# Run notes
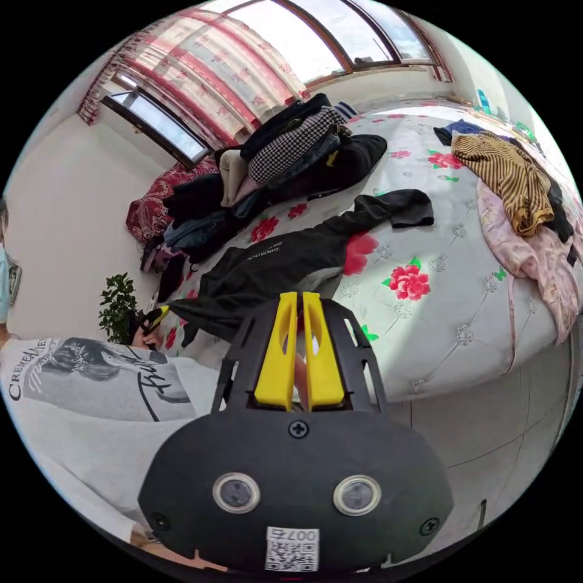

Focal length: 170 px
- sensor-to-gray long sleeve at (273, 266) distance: 52 cm.
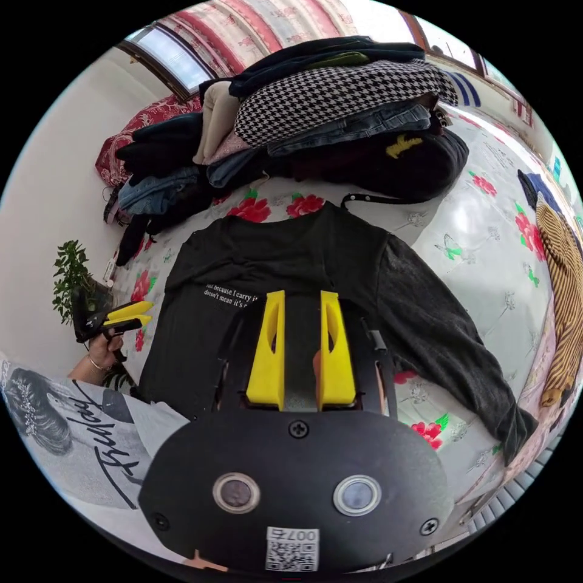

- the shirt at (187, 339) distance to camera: 35 cm.
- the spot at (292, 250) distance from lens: 32 cm.
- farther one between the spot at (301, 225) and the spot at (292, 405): The spot at (301, 225).
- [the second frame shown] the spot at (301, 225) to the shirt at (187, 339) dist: 36 cm.
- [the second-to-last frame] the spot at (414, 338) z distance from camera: 25 cm.
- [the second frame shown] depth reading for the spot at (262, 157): 35 cm.
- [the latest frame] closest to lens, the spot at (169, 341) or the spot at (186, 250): The spot at (169, 341).
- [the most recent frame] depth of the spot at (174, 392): 32 cm.
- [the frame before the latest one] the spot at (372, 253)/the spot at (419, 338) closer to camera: The spot at (419, 338).
